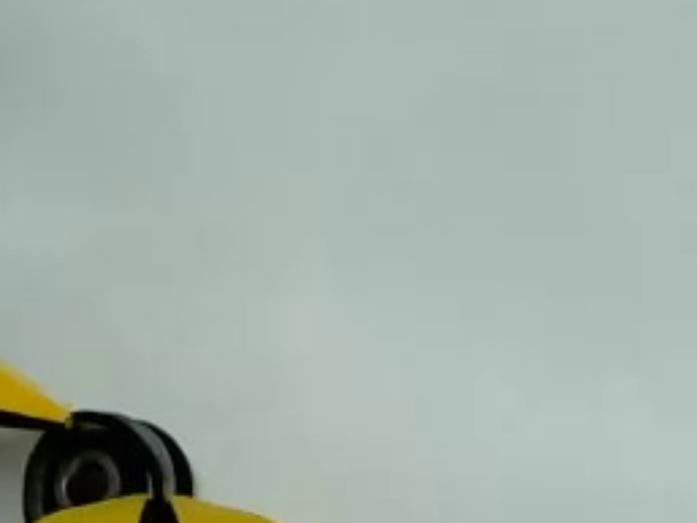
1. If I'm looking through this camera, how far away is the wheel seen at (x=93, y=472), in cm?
12.4 cm from the camera.
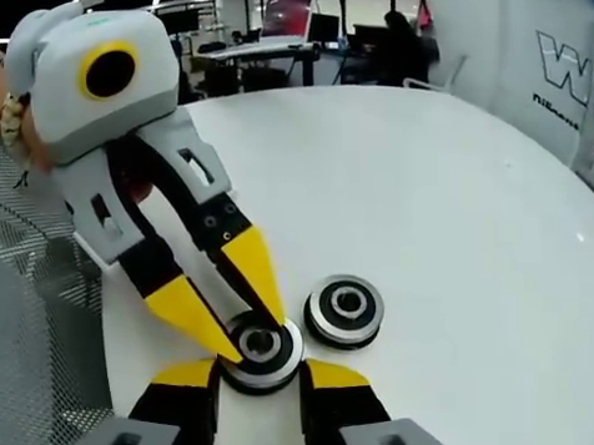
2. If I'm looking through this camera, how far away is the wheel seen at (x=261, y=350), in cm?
11.2 cm from the camera.
